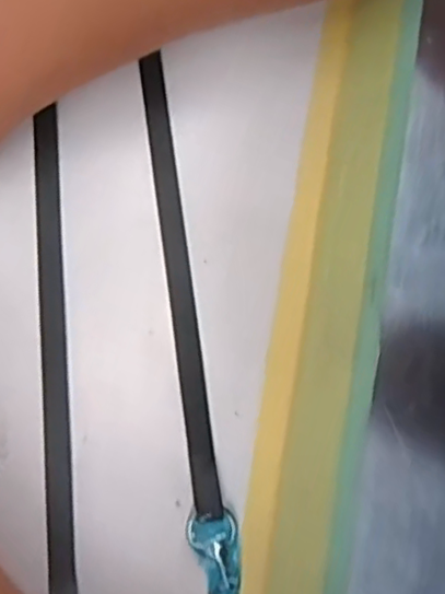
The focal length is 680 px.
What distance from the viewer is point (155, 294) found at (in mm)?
346

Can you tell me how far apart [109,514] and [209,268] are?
125 millimetres

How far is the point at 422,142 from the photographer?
35.9 cm

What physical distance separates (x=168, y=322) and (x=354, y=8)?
188mm

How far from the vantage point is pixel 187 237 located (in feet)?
1.149

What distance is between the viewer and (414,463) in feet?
1.152

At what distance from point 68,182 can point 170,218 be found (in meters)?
0.056

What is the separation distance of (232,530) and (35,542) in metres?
0.090

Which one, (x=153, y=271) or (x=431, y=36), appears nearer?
(x=153, y=271)

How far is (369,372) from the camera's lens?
1.158ft

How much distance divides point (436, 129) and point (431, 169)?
2.2 cm

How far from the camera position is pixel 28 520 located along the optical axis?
330mm

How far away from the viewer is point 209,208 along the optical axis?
352 mm

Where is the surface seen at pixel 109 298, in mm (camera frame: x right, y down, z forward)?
(-57, 0, 343)

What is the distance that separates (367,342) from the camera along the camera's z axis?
354 mm

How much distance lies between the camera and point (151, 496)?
13.32 inches

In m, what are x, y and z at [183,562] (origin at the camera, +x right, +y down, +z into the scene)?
(-0.019, 0.120, 0.337)

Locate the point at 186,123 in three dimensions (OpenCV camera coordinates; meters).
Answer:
(-0.018, -0.090, 0.344)

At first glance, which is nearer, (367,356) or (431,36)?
(367,356)

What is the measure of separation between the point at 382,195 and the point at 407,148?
0.029 meters
